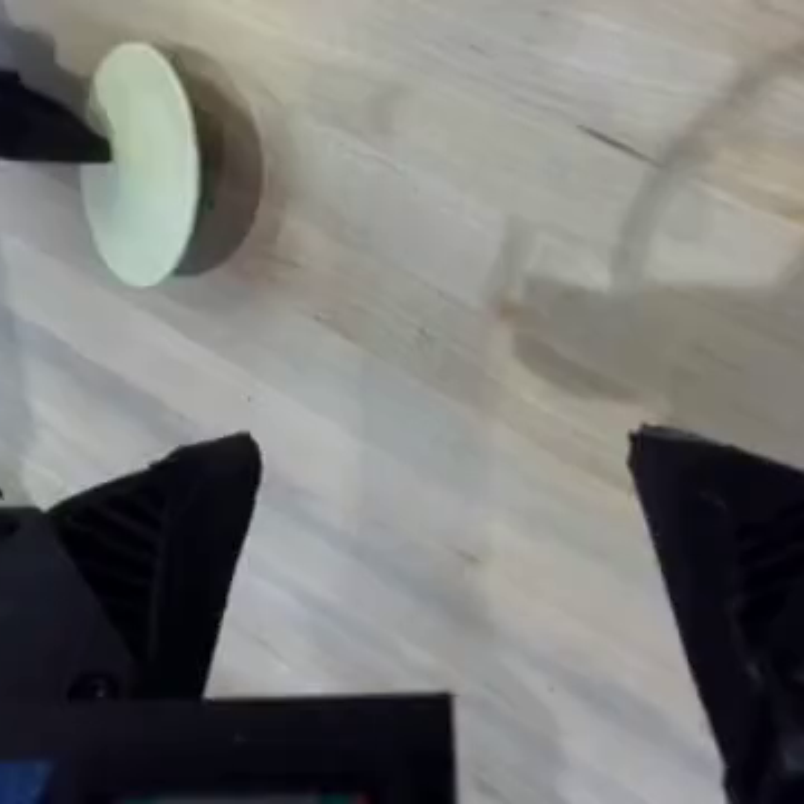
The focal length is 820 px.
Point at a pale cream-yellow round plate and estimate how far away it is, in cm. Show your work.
Location: (139, 188)
Endpoints: (140, 43), (140, 286)
Span in pixels = 286 - 43 = 243 px
Physical span: about 11.7 cm
Depth = focal length * physical span / span in pixels = 820 * 11.7 / 243 = 39.5 cm
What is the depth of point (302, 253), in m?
0.40
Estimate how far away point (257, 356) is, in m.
0.43
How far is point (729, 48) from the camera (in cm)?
31.0
